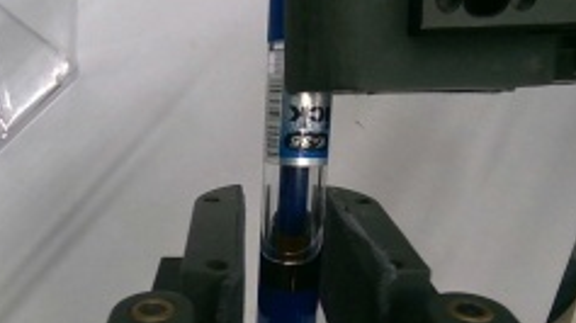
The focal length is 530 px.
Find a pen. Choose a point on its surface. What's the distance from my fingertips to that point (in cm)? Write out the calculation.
Where the fingertips would meet: at (295, 235), depth ≈ 11.2 cm
Pen: at (295, 110), depth ≈ 8.4 cm
Forward = object depth − fingertip depth = 8.4 − 11.2 = -2.8 cm
Right of the fingertips ≈ -0.2 cm
Down from the fingertips ≈ -2.0 cm
Total distance = √(forward² + right² + down²) = √((-2.8)² + (-0.2)² + (-2.0)²) = 3.4 cm
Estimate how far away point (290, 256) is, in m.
0.093
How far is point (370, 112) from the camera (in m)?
0.248
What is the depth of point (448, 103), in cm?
26.5
